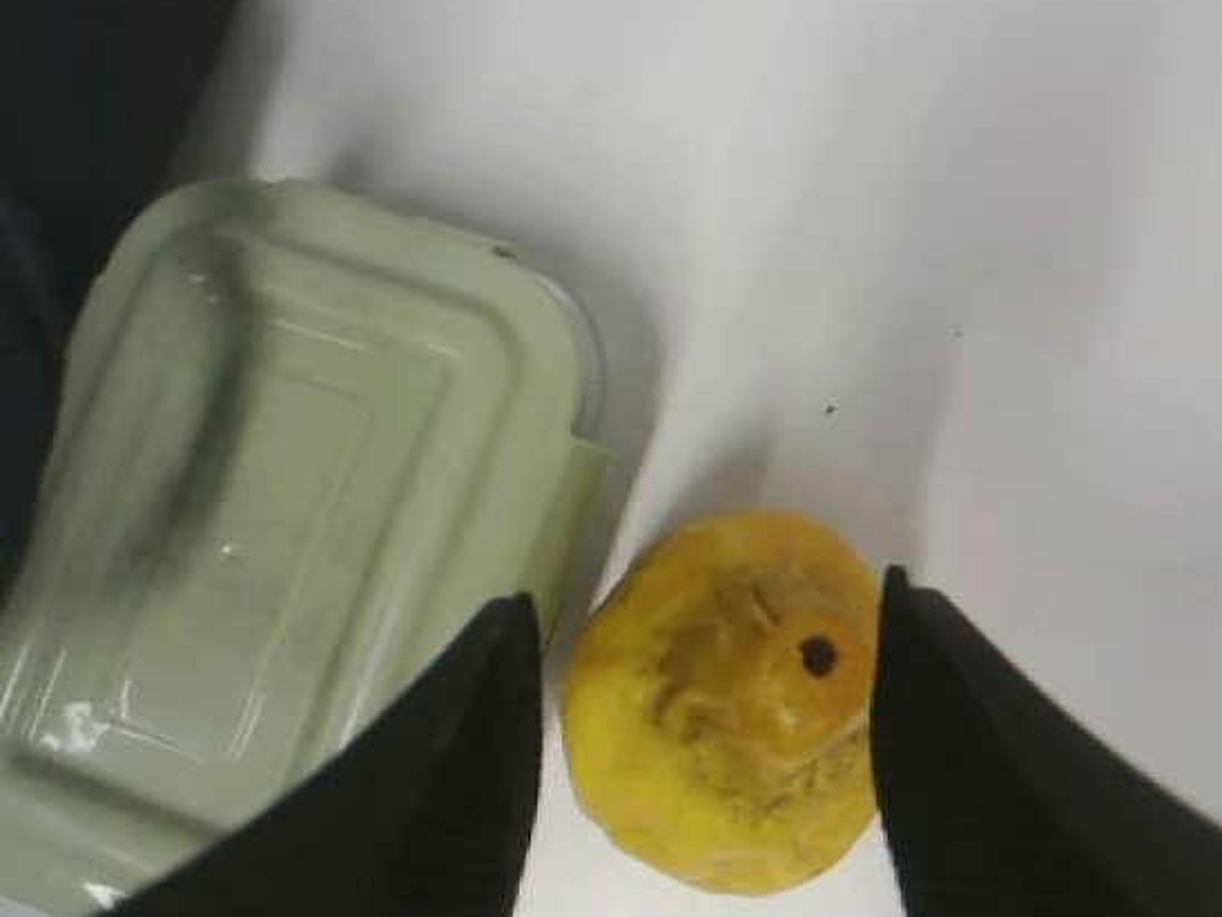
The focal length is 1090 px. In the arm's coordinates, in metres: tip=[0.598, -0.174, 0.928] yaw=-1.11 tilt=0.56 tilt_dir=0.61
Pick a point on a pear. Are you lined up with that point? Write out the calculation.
Pear: pixel (723, 701)
Where the gripper would land: (734, 624)
Error right in the image: about -0.003 m
Error up in the image: about -0.012 m
Image right, in the arm's axes = (cos(yaw), sin(yaw)) = (cos(-1.11), sin(-1.11)) = (0.445, -0.896)
Image up, in the arm's axes = (-sin(yaw), cos(yaw)) = (0.896, 0.445)
Move = error right * image right + error up * image up = -0.003 * (0.445, -0.896) + (-0.012) * (0.896, 0.445) = (-0.012, -0.003) m
Target = tip + move = (0.598, -0.174) + (-0.012, -0.003) = (0.586, -0.177) m
Length of the move = sqrt((-0.012)^2 + (-0.003)^2) = 0.012 m
Lined up (within 0.02 m)? 0.012 < 0.02, so yes
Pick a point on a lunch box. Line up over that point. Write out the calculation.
Lunch box: pixel (291, 536)
Where the gripper would land: (734, 624)
Error right in the image: about -0.085 m
Error up in the image: about 0.015 m
Image right, in the arm's axes = (cos(yaw), sin(yaw)) = (cos(-1.11), sin(-1.11)) = (0.445, -0.896)
Image up, in the arm's axes = (-sin(yaw), cos(yaw)) = (0.896, 0.445)
Move = error right * image right + error up * image up = -0.085 * (0.445, -0.896) + 0.015 * (0.896, 0.445) = (-0.024, 0.083) m
Target = tip + move = (0.598, -0.174) + (-0.024, 0.083) = (0.574, -0.091) m
Length of the move = sqrt((-0.024)^2 + 0.083^2) = 0.086 m
Already lined up (within 0.02 m)? 0.086 >= 0.02, so no
